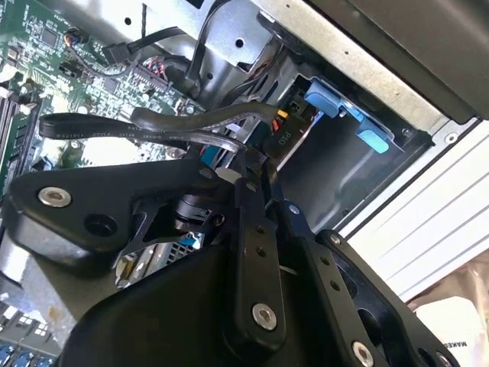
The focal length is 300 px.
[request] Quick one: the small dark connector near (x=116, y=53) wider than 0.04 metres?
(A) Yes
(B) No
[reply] (B) No
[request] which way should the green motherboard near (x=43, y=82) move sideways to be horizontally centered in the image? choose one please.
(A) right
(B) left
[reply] (A) right
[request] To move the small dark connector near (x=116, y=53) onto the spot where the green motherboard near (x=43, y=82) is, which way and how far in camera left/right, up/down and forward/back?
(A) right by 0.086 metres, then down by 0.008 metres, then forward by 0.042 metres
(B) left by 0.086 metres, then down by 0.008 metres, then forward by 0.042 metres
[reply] (B) left by 0.086 metres, then down by 0.008 metres, then forward by 0.042 metres
